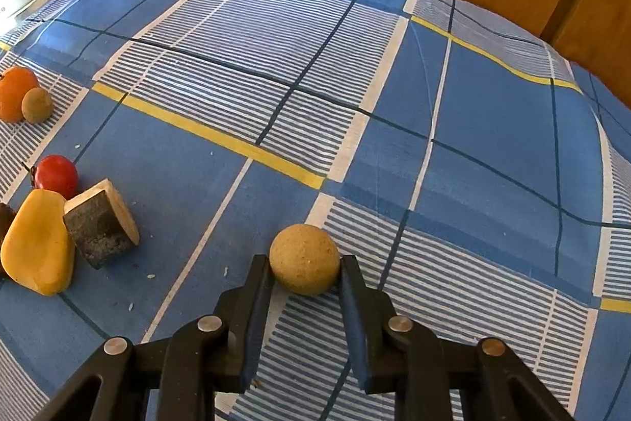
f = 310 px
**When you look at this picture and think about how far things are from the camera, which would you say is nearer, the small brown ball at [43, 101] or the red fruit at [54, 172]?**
The nearer one is the red fruit.

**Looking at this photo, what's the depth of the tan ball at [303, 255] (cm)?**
Maybe 10.8 cm.

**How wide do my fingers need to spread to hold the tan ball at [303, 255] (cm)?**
Probably around 2.7 cm.

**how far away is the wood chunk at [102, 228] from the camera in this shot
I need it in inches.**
Somewhere near 4.0 in.

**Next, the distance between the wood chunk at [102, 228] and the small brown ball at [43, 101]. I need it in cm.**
Somewhere around 12.3 cm.

